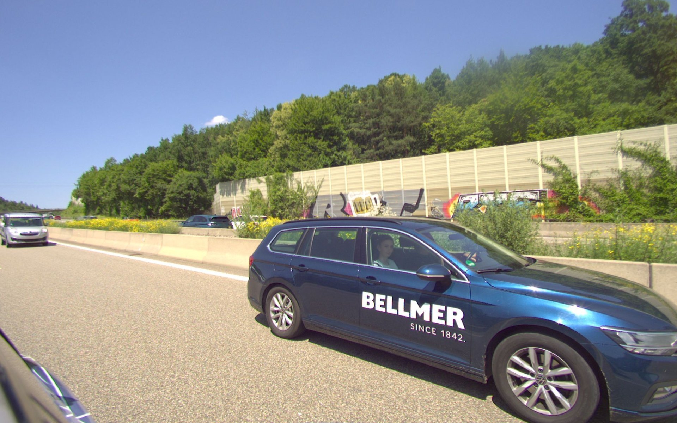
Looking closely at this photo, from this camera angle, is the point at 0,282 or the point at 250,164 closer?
the point at 0,282

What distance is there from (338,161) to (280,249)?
120 ft

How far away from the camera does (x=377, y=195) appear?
30.8 metres

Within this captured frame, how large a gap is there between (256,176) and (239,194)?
488 centimetres

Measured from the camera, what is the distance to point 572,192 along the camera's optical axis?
21.2m

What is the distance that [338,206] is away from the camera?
33776 millimetres

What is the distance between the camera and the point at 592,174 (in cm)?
2067

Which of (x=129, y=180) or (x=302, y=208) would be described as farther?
(x=129, y=180)

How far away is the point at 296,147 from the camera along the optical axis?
39.0m

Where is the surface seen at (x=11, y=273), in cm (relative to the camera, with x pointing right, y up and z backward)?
(-886, -168, -967)

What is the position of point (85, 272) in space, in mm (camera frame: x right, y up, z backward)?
(-6904, -1685, -9817)

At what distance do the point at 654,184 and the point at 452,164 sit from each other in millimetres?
11327

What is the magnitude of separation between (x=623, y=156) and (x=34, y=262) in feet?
91.7

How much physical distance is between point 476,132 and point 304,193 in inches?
703

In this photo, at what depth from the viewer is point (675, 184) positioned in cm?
1816

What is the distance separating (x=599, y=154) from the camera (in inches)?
803

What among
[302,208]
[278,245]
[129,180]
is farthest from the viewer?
[129,180]

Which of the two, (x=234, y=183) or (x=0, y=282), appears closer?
(x=0, y=282)

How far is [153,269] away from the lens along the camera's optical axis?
10018mm

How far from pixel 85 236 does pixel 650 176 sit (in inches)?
1255

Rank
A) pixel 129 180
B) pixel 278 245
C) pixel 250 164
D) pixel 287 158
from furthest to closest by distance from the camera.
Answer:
pixel 129 180 → pixel 250 164 → pixel 287 158 → pixel 278 245

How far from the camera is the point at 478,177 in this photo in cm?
2496

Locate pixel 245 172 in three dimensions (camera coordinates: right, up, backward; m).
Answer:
(-11.16, 4.64, -44.91)
